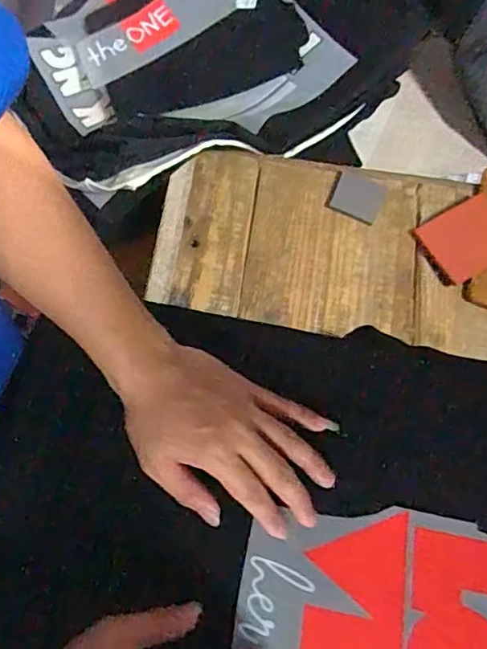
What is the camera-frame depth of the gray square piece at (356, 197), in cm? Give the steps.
Edges: (333, 185), (381, 208)
True size across the line of sight ≈ 6.4 cm
Size in the image = sqrt((381 - 333)^2 + (208 - 185)^2) = 53 px
Focal length ≈ 580 px
Distance = focal length * true size / size in the image = 580 * 6.4 / 53 = 70.0 cm
